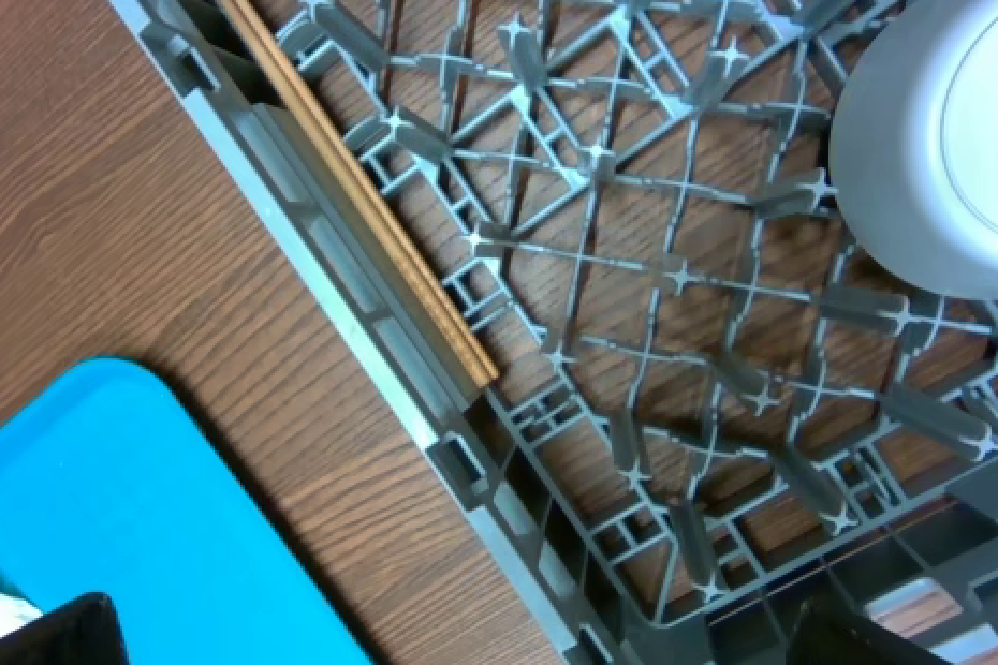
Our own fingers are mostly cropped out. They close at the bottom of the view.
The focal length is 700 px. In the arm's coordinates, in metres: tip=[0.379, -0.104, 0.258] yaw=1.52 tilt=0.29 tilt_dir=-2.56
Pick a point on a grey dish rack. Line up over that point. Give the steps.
Grey dish rack: pixel (670, 646)
Spot straight below the gripper: (546, 351)
Gap right in the picture ≈ 0.065 m
Gap up in the picture ≈ -0.135 m
Picture right, in the arm's axes = (cos(yaw), sin(yaw)) = (cos(1.52), sin(1.52)) = (0.051, 0.999)
Picture up, in the arm's axes = (-sin(yaw), cos(yaw)) = (-0.999, 0.051)
Move = gap right * picture right + gap up * picture up = 0.065 * (0.051, 0.999) + (-0.135) * (-0.999, 0.051) = (0.138, 0.058) m
Goal = tip + move = (0.379, -0.104) + (0.138, 0.058) = (0.517, -0.046) m
Length of the move = sqrt(0.138^2 + 0.058^2) = 0.150 m
Already lined up (within 0.02 m)? 0.150 >= 0.02, so no
